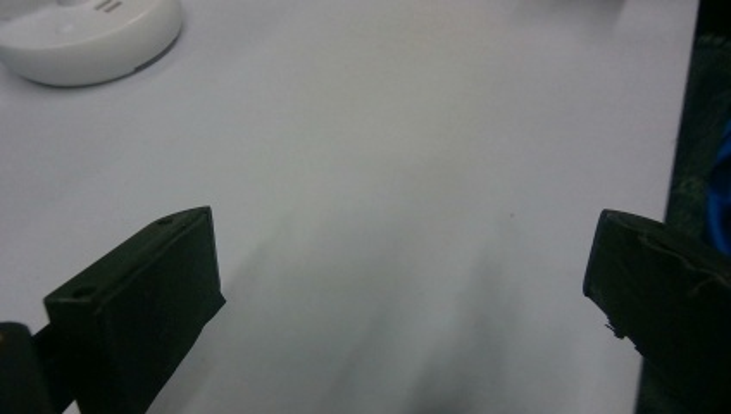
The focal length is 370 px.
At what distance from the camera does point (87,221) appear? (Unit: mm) 175
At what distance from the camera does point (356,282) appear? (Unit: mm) 154
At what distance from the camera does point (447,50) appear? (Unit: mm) 246
